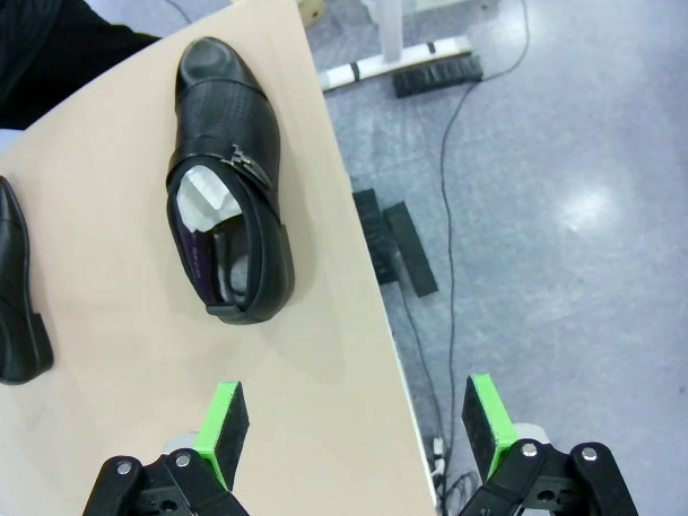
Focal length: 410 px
Input: Is the point at 37,286 farther from the camera than the point at 150,25, or is it the other way around?
Output: The point at 150,25
Input: Is the point at 608,45 farther from the camera than the point at 329,263, or is it the other way around?
Output: The point at 608,45
Input: Please report the distance between the lens and the point at 275,17. Give it in millimetres.
Output: 360 mm
